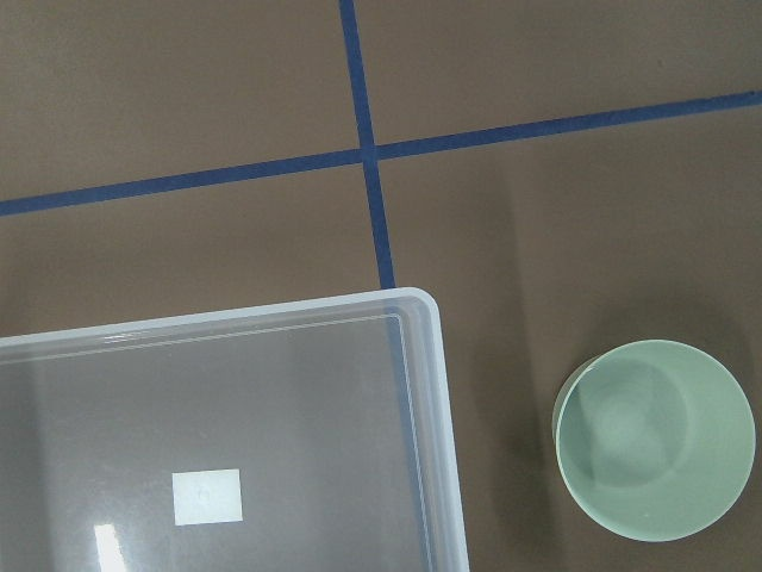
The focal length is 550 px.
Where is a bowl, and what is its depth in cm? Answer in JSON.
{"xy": [654, 439], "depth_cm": 36.5}
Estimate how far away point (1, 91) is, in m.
0.371
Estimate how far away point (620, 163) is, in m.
0.370
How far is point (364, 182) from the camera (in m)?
0.370
